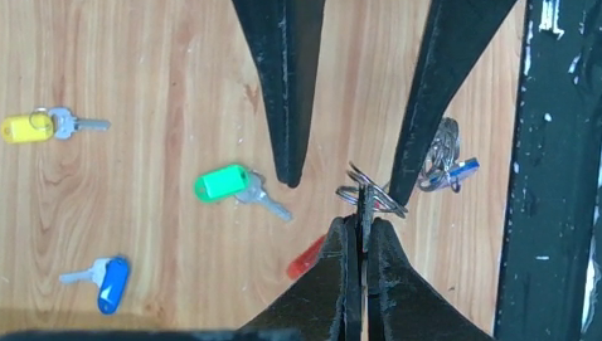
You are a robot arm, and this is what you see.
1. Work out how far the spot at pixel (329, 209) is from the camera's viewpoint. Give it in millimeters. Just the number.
429
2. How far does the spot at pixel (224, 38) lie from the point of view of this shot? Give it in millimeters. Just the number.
439
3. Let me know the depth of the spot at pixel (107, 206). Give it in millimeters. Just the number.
470
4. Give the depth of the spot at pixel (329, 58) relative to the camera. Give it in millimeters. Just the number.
422
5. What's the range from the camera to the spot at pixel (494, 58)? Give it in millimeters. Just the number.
395
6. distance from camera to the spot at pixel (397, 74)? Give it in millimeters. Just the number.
412
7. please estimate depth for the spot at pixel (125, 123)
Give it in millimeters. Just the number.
462
